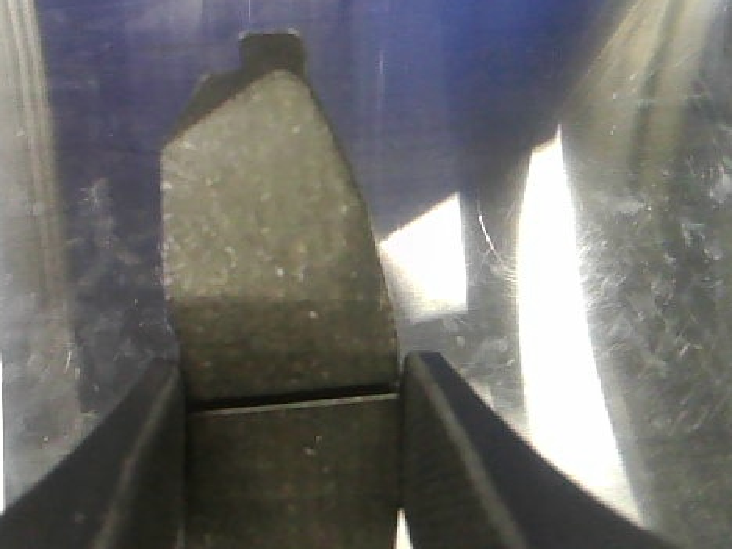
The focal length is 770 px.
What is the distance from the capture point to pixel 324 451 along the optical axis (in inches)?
4.95

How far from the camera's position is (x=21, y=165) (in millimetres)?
313

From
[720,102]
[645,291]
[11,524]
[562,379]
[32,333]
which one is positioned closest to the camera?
[11,524]

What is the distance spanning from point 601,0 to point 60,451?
15.08 inches

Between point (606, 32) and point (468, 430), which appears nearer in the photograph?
point (468, 430)

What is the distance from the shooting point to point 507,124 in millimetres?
390

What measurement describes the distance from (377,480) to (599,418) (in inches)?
8.66

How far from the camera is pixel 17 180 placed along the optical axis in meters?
0.309

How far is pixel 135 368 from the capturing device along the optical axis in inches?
10.90

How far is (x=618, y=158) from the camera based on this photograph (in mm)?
397

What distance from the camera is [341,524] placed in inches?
5.04

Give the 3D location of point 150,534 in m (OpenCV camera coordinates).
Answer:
(-0.024, 0.029, 0.088)

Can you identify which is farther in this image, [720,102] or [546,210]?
[720,102]

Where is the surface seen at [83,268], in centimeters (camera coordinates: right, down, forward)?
(-11.1, -0.2, 29.7)

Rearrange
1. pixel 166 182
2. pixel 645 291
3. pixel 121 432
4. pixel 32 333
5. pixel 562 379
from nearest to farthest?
pixel 121 432
pixel 166 182
pixel 32 333
pixel 562 379
pixel 645 291

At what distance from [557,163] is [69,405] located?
25.1cm

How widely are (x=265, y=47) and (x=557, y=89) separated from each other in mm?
312

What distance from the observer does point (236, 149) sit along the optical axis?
121 millimetres

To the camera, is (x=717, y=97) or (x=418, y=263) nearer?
(x=418, y=263)

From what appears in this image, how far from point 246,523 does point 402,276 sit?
21.5 cm

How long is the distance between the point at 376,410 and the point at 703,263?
11.65 inches

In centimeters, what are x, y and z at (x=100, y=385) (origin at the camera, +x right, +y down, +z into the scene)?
(-9.5, 4.0, 27.4)

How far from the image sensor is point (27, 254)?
0.968 ft
